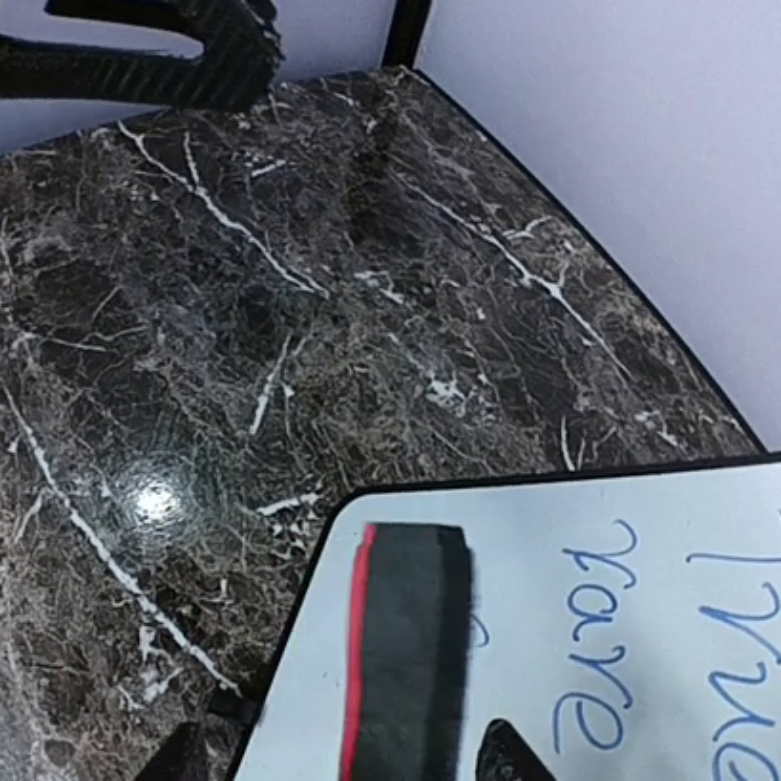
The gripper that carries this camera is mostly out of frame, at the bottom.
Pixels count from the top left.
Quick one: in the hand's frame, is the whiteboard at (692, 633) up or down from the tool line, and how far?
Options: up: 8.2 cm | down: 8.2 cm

down: 8.2 cm

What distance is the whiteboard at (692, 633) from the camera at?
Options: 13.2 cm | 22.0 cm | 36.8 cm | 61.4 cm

22.0 cm

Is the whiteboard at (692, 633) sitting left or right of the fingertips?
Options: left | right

right

